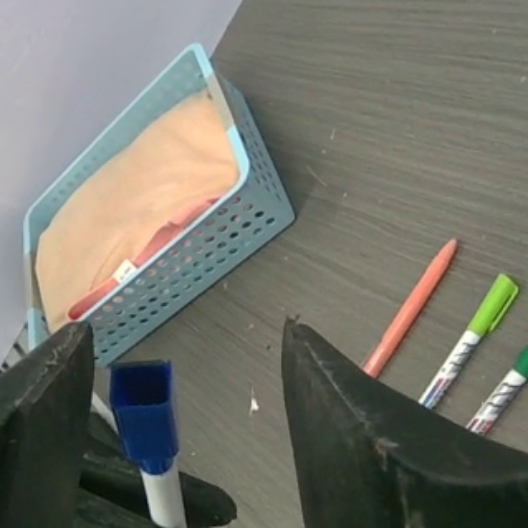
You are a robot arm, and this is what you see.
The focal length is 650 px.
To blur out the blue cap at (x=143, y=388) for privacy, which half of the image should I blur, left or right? Left
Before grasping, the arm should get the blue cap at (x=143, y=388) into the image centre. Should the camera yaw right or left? Left
